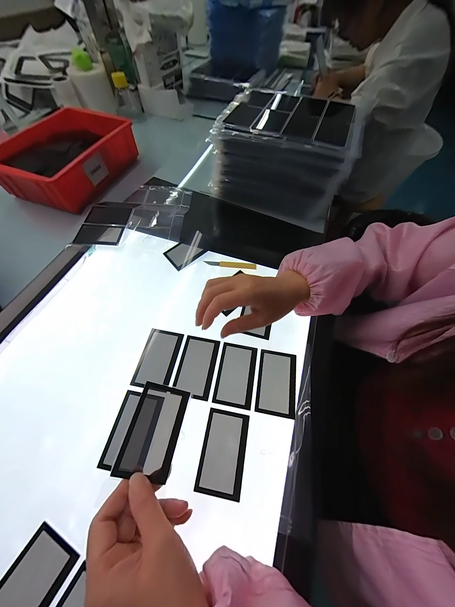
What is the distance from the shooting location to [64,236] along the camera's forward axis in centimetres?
52.8

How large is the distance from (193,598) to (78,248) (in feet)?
1.535

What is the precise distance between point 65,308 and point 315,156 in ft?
1.628

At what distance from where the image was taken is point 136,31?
62.2 centimetres

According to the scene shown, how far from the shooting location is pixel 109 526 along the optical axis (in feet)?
0.547

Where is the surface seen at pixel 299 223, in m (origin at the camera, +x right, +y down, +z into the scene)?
(0.167, -0.185, 0.473)

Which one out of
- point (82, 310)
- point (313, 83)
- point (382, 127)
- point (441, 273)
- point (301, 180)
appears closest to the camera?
point (441, 273)

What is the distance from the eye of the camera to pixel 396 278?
0.310 m

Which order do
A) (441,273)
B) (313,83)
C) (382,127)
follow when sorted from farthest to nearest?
1. (313,83)
2. (382,127)
3. (441,273)

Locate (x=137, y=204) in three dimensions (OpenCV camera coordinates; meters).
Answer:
(-0.215, -0.237, 0.490)

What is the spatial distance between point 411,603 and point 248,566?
0.456 feet

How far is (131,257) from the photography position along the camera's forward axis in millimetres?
386

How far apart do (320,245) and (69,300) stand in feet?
1.397

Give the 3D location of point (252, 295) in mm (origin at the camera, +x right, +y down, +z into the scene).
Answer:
(29, -10, 238)

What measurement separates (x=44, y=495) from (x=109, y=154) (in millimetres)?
640

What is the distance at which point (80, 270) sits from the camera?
36.8 cm

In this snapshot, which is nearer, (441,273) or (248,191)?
(441,273)

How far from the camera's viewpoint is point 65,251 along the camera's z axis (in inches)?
15.00

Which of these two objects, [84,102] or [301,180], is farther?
[84,102]

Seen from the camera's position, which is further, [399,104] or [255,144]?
[399,104]

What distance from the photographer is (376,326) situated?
306 mm

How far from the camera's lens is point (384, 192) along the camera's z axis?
3.867 feet

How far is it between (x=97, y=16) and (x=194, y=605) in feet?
3.935
